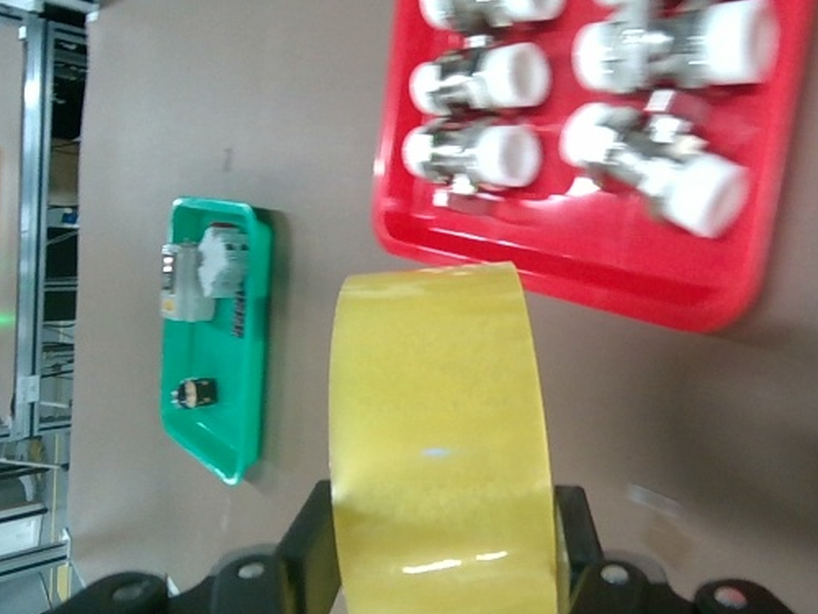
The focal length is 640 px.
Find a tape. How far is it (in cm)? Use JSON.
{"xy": [444, 496], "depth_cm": 13.3}
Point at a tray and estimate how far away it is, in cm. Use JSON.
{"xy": [588, 248], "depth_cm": 41.7}
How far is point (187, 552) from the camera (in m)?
0.908
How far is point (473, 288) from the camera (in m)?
0.158
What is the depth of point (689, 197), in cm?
32.3
